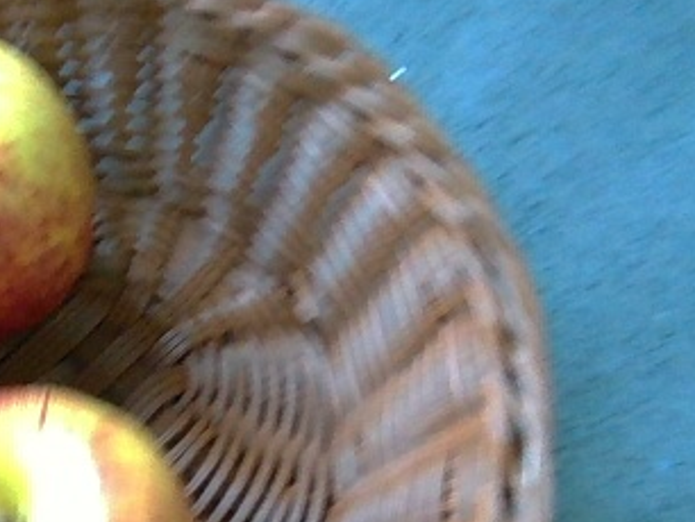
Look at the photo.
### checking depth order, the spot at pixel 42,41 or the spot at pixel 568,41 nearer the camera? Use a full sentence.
Of the spot at pixel 42,41 and the spot at pixel 568,41, the one in front from the camera's view is the spot at pixel 42,41.

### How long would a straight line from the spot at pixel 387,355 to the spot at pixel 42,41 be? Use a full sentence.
The estimated distance from the spot at pixel 42,41 to the spot at pixel 387,355 is 0.126 m.

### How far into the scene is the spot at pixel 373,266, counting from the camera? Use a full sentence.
Judging by eye, the spot at pixel 373,266 is 0.246 m from the camera.

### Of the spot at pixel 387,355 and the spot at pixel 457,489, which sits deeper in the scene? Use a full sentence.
From the camera's viewpoint, the farther of the spot at pixel 387,355 and the spot at pixel 457,489 is the spot at pixel 387,355.

